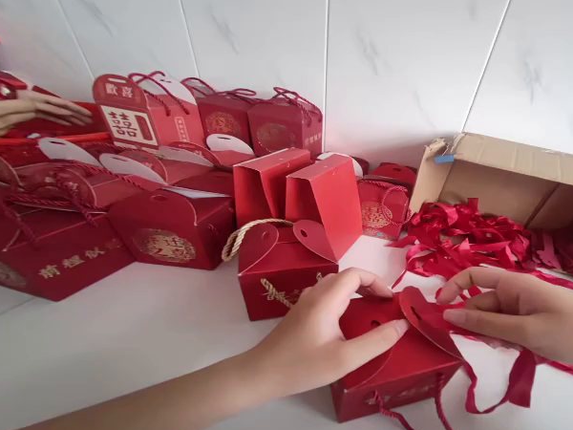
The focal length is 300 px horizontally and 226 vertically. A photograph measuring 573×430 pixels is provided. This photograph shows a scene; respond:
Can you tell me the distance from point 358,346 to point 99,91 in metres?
0.591

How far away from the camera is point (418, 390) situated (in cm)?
19.7

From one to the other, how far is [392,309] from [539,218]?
44.6cm

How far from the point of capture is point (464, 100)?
441mm

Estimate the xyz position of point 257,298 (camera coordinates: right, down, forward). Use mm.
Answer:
(-27, 108, 312)

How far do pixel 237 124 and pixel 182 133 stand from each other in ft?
0.289

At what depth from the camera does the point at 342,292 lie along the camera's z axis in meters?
0.208

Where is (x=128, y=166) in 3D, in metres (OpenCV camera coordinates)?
(-0.186, -0.078, 0.489)

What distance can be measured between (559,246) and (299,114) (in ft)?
1.700

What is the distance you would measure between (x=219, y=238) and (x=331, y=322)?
24.3cm

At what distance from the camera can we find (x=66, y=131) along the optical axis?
0.851m

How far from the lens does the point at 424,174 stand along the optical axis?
40.8 centimetres

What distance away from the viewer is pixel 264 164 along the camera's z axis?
1.253 feet

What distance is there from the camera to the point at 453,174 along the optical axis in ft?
1.644

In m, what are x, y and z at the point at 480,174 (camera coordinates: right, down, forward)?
(0.337, -0.102, 0.475)

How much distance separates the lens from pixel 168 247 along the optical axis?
1.362 feet

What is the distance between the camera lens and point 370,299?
0.248 metres
